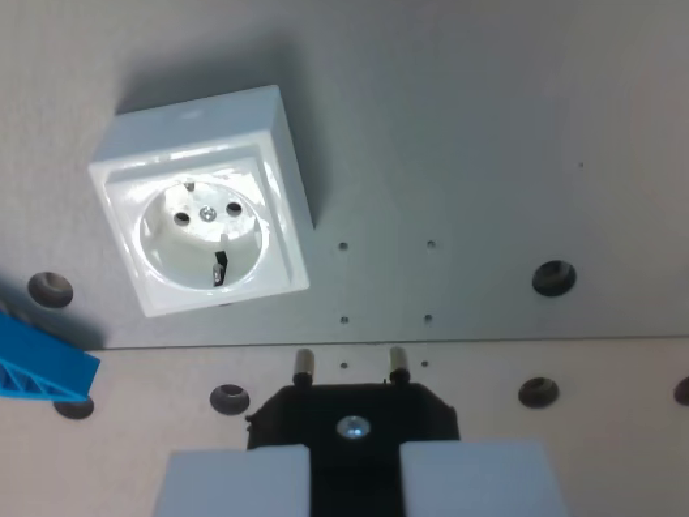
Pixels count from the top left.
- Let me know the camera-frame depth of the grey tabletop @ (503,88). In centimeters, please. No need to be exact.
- 29 cm.
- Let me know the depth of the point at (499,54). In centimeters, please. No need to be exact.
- 29 cm.
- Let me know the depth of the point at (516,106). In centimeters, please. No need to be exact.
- 30 cm.
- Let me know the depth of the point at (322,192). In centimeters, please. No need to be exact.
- 31 cm.
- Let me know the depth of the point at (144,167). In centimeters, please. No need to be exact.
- 25 cm.
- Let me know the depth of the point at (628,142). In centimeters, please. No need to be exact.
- 30 cm.
